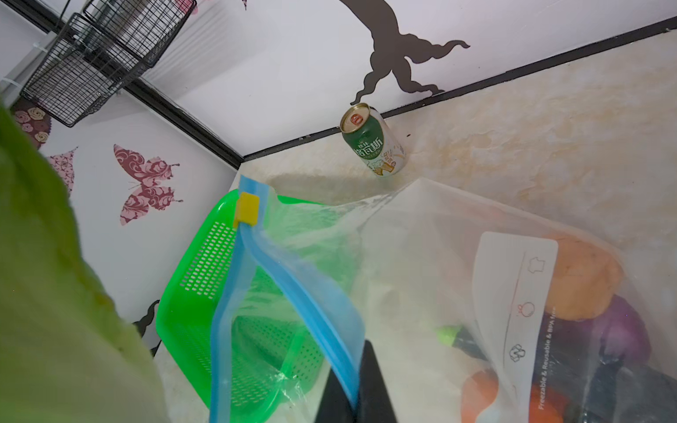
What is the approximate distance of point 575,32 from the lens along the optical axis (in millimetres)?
394

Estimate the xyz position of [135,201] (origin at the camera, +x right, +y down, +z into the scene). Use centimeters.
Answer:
(-48.2, -2.6, 73.2)

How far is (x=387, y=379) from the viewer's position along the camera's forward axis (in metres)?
0.340

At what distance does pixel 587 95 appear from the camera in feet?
1.149

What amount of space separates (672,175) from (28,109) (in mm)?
1002

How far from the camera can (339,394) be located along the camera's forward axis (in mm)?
74

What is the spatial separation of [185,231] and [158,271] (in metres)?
0.109

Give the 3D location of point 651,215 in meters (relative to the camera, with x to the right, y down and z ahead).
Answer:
(0.301, 0.004, 0.268)

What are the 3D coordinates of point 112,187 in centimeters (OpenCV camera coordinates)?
(-51.1, -5.3, 69.8)

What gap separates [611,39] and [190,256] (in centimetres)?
76.0

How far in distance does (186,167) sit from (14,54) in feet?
1.181

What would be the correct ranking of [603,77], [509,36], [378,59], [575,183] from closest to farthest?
1. [575,183]
2. [603,77]
3. [509,36]
4. [378,59]

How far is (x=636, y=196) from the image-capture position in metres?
0.281

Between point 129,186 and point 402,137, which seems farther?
point 129,186

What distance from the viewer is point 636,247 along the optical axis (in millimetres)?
267

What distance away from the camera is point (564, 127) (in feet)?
1.157

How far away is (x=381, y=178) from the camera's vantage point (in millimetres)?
507

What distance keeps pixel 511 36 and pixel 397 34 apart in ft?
0.588

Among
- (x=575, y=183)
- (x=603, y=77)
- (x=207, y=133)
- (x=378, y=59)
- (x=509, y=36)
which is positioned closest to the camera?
(x=575, y=183)

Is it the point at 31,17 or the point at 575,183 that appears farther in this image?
the point at 31,17

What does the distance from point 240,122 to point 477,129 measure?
59.4cm

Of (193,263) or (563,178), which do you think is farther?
(193,263)

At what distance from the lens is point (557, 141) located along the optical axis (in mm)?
351
